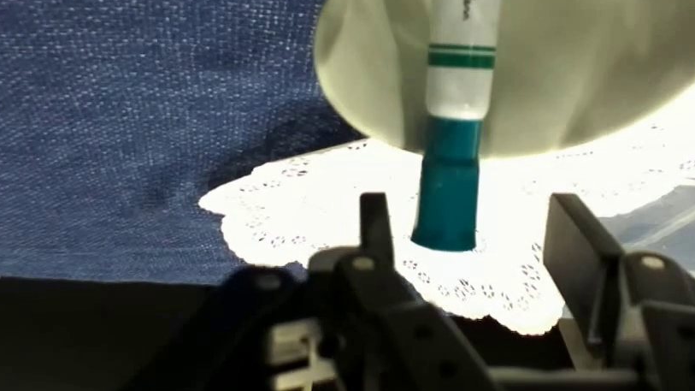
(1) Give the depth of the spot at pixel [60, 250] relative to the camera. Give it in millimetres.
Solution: Around 469 millimetres.
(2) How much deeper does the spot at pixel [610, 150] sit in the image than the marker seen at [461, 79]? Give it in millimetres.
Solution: Around 198 millimetres.
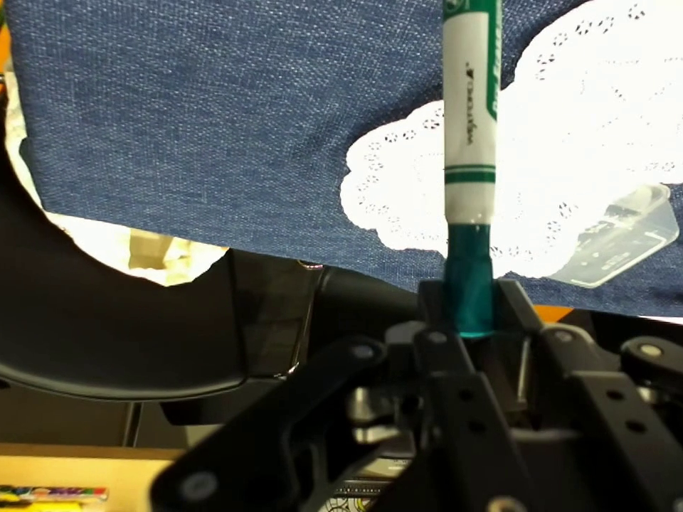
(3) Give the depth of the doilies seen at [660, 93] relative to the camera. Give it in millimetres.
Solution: Around 409 millimetres.
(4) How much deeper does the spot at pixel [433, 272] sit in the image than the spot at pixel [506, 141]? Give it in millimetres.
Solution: Around 184 millimetres.
